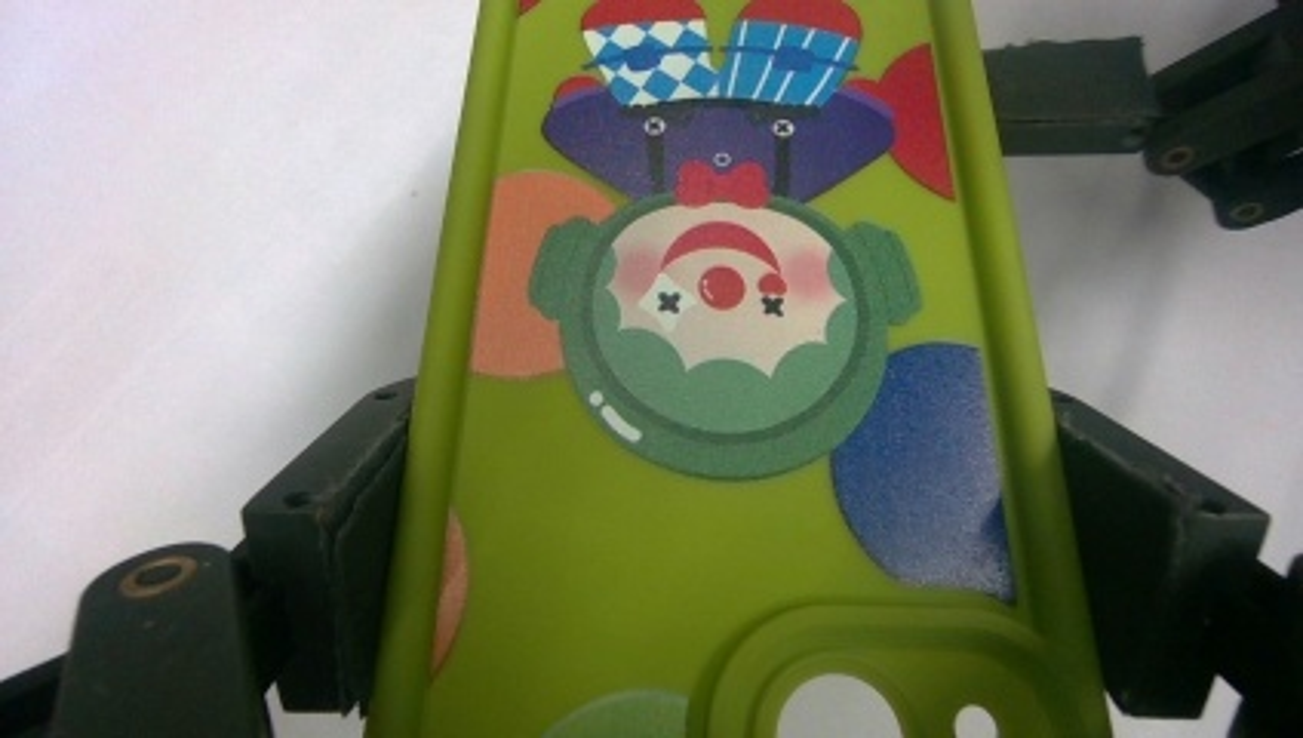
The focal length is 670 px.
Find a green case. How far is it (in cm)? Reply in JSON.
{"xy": [736, 505], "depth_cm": 7.0}
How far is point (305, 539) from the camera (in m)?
0.058
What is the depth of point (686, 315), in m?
0.076
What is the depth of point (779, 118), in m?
0.084
